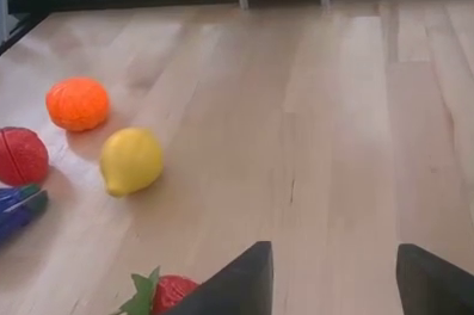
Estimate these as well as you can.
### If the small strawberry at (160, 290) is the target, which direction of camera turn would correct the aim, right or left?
left

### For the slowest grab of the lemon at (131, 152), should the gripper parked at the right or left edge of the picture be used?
right

